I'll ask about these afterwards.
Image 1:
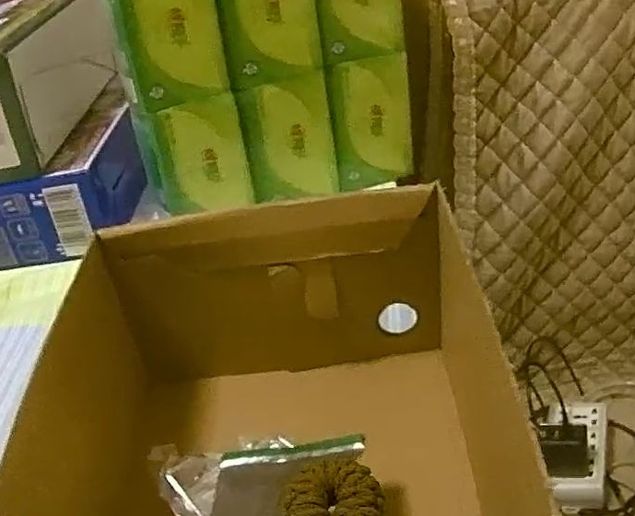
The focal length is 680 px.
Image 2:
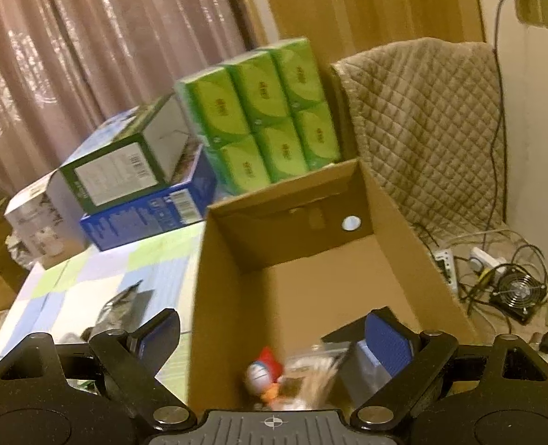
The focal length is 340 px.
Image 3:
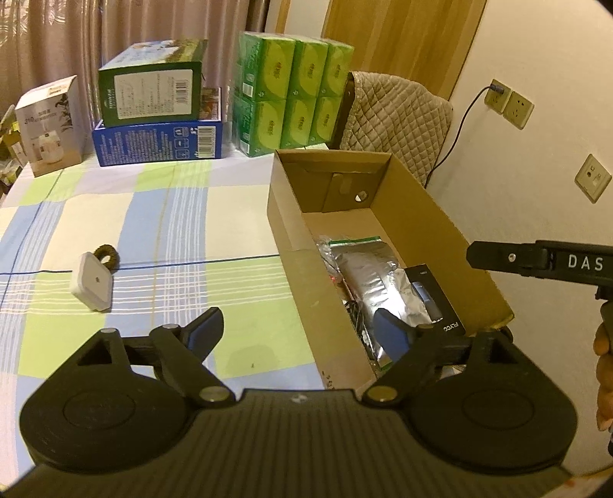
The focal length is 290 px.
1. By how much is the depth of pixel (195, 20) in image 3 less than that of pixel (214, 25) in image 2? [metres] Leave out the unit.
0.309
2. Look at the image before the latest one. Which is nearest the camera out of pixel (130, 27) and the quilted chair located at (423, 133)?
quilted chair located at (423, 133)
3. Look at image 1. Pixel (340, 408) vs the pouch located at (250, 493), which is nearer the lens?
pouch located at (250, 493)
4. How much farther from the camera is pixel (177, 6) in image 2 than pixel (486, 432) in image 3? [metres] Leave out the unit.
1.229
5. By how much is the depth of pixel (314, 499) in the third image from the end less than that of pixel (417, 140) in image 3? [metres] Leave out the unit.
0.692
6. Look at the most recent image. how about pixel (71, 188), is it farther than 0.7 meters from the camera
No
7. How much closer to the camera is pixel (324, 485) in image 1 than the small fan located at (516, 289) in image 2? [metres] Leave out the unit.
0.494
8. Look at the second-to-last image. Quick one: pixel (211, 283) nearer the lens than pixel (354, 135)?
Yes
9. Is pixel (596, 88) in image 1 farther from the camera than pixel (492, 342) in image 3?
Yes
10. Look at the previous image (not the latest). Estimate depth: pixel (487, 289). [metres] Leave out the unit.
0.684
